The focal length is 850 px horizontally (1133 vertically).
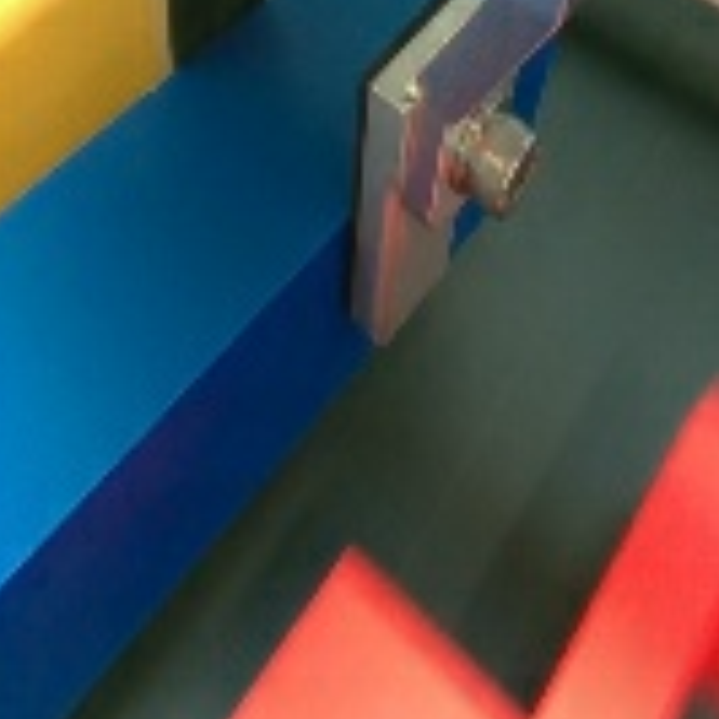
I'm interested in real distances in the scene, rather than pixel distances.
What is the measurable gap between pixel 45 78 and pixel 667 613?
13.4cm

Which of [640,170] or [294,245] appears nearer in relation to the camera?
[294,245]

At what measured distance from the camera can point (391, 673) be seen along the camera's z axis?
125 mm

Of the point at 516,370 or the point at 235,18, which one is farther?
the point at 516,370

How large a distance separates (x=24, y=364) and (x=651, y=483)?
130 millimetres

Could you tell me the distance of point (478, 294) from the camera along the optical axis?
202mm

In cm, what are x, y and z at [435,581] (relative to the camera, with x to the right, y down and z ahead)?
(1.4, 3.2, 16.6)

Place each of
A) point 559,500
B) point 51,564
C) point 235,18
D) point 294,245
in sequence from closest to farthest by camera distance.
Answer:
1. point 51,564
2. point 294,245
3. point 235,18
4. point 559,500

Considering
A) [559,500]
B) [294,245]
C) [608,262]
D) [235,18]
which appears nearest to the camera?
[294,245]

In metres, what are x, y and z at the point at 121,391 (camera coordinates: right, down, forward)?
(-0.032, 0.003, 0.111)

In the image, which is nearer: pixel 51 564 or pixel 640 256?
pixel 51 564

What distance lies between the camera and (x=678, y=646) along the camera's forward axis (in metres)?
0.134

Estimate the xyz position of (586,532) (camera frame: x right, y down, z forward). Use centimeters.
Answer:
(4.5, 2.6, 17.6)

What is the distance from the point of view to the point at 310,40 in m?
0.151

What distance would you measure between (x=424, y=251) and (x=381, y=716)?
2.16 inches

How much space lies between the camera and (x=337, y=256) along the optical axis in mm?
134

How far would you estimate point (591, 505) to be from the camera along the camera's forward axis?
0.179 m

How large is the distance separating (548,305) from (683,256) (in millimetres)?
38

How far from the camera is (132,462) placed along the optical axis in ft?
0.357

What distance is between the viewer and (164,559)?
128 millimetres

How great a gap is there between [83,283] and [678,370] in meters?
0.137

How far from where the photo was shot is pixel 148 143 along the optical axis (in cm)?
13.5

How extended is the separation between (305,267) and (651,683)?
0.226ft
